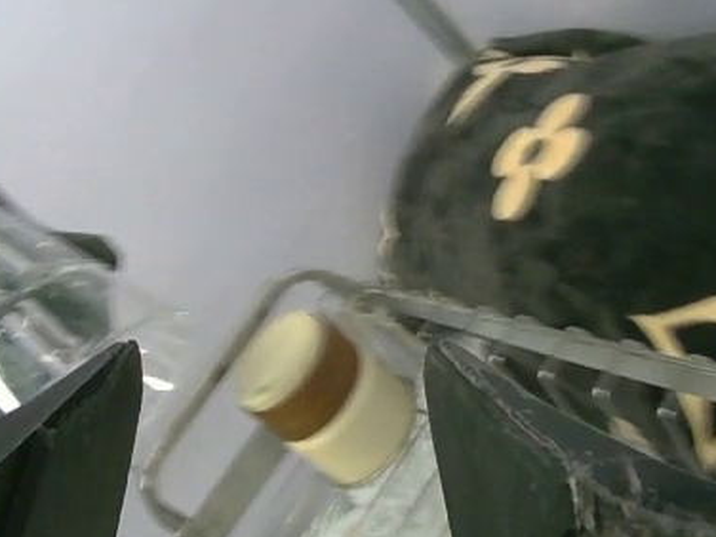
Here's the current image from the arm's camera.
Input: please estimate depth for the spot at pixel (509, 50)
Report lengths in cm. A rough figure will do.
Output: 94
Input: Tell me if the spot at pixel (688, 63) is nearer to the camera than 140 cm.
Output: Yep
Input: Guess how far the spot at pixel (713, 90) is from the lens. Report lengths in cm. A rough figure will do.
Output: 57
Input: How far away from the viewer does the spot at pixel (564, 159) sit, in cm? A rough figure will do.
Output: 64
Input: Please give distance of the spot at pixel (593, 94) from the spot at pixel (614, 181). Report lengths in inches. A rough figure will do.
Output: 4
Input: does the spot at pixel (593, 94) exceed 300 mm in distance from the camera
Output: Yep
